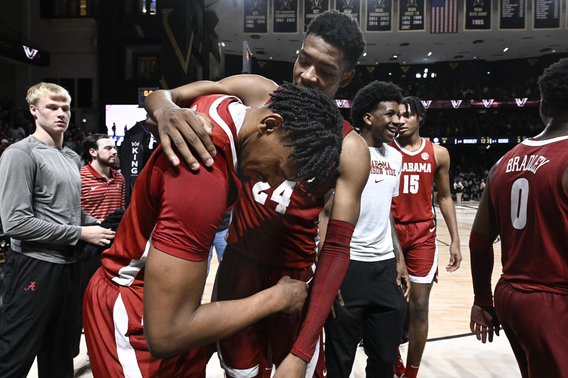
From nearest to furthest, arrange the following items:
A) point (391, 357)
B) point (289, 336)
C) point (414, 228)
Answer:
point (289, 336), point (391, 357), point (414, 228)

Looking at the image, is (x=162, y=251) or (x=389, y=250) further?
(x=389, y=250)

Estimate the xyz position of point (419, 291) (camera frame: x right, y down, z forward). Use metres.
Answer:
(1.03, 0.78, 2.98)

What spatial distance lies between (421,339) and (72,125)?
53.9ft

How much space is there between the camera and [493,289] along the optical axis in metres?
5.25

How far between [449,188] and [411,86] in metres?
21.8

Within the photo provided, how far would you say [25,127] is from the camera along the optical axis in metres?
13.1

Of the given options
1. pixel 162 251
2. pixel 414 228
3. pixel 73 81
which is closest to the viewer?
pixel 162 251

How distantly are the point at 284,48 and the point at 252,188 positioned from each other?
65.0ft

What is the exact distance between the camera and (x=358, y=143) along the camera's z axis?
146 cm

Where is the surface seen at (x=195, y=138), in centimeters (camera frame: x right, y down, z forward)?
(-21, -12, 92)

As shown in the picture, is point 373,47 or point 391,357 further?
point 373,47

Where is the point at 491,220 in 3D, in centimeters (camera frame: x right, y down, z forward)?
(106, 16, 198)

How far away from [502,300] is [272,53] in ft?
68.0

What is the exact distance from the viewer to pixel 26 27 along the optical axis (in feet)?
51.2

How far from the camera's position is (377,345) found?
225 cm

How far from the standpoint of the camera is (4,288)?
7.06ft

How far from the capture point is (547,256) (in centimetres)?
165

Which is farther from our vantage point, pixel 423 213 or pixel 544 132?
pixel 423 213

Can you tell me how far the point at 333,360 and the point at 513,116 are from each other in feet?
81.8

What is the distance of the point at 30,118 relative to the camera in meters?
14.6

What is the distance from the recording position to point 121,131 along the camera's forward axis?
15453mm

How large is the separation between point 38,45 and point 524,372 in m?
19.3
